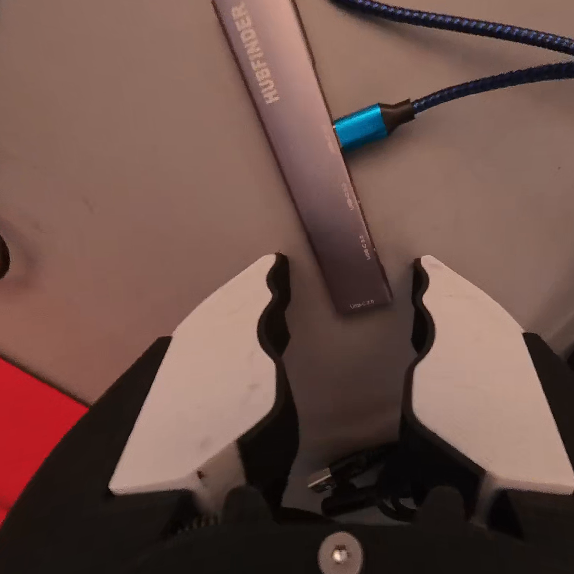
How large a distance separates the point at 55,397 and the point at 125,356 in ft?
0.117

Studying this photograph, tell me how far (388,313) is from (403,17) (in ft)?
0.319

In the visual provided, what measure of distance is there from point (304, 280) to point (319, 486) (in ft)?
0.332

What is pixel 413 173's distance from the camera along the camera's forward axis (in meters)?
0.125

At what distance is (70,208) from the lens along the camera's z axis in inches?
5.97

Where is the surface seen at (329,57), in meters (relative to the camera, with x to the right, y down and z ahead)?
(0.015, -0.070, 0.117)

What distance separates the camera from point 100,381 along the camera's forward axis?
18.4cm

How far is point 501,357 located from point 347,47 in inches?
3.88

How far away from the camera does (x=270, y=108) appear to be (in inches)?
4.71

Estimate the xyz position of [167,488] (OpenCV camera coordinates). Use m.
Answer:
(-0.018, 0.032, 0.066)

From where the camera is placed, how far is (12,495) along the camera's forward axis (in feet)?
0.490

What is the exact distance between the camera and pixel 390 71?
115 mm

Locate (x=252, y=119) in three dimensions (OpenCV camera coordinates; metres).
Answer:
(-0.009, -0.054, 0.128)

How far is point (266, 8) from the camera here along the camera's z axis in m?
0.108

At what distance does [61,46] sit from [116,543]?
13.5cm

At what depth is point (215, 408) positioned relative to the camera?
0.078m

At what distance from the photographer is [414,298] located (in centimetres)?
11.6
